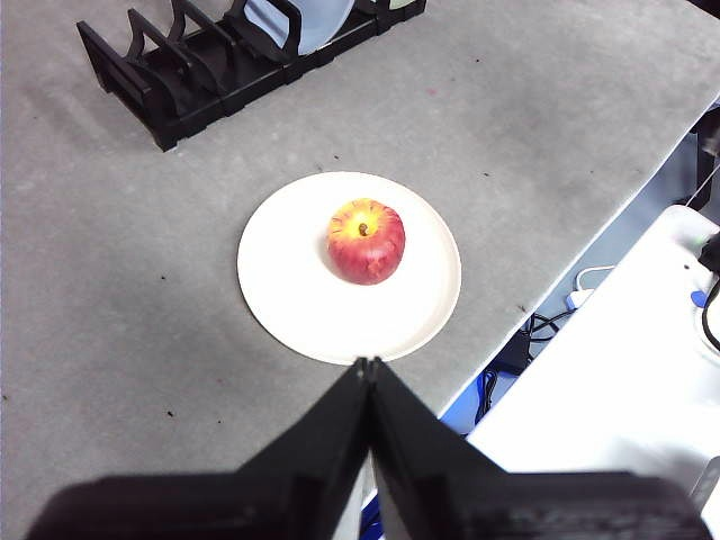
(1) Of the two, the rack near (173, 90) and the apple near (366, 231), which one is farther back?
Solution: rack
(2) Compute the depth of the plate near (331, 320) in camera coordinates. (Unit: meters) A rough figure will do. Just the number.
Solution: 0.45
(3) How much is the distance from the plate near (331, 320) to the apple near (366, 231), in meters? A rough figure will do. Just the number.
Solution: 0.08
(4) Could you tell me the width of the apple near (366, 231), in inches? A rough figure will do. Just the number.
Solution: 3
